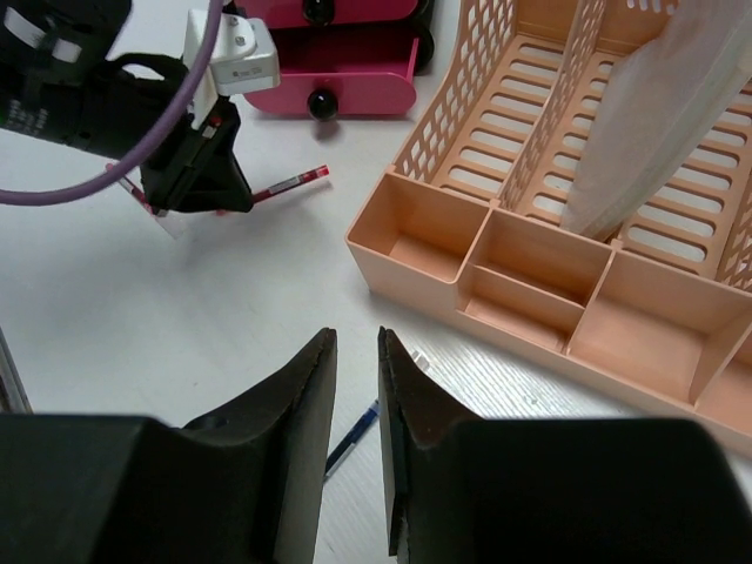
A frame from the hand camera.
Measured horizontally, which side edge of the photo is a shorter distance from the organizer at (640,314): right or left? Right.
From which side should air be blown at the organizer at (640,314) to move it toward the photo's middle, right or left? Right.
